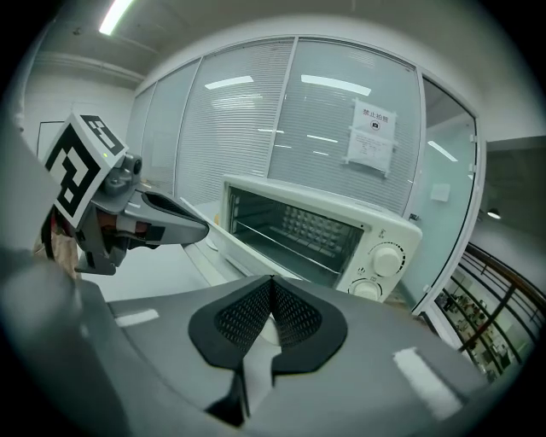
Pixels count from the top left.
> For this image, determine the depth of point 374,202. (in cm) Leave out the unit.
76.0
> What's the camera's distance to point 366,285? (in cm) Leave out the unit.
15.0
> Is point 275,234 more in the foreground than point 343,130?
Yes
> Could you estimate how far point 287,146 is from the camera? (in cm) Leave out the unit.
84.2
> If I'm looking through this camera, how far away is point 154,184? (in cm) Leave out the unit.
135.4
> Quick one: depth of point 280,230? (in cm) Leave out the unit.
50.5
